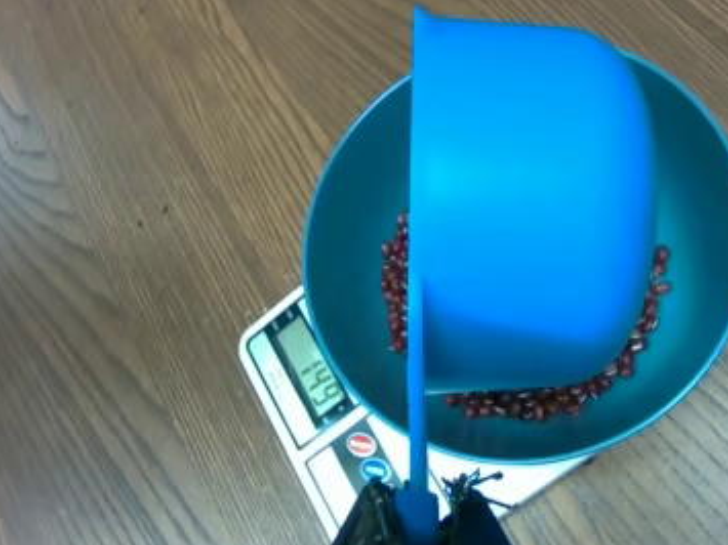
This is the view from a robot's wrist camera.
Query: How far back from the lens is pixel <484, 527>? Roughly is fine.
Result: Maybe 3 in.
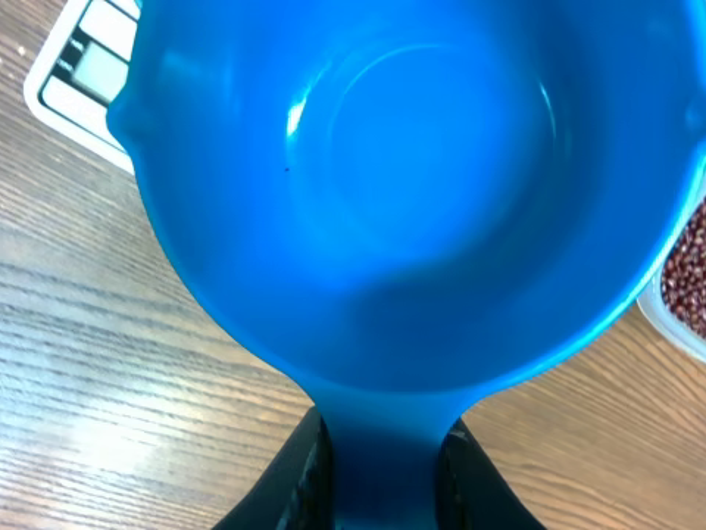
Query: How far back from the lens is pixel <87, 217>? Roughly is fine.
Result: Maybe 10 in.
